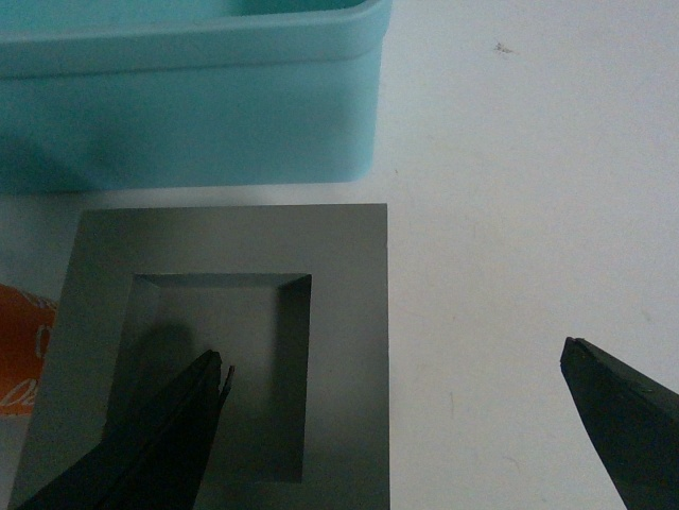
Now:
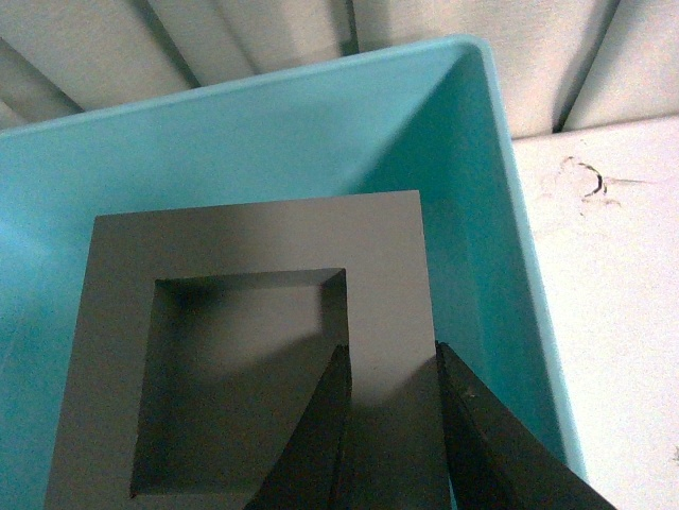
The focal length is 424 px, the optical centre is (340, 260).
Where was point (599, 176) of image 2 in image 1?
out of view
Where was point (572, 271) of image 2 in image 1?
out of view
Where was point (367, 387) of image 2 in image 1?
moved
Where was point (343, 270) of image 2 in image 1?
moved
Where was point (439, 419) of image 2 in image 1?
on the gripper
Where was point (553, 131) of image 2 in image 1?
out of view
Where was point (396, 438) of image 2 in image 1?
moved
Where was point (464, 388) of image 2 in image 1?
on the gripper
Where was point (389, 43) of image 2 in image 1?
out of view
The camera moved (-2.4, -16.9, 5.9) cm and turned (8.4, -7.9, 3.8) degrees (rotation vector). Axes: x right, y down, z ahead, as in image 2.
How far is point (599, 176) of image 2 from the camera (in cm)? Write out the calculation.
Match in image 1: out of view, so can't triangulate
Depth by eye: about 24.5 cm
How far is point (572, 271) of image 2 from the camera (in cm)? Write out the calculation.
Match in image 1: out of view, so can't triangulate
Depth by eye: about 22.5 cm
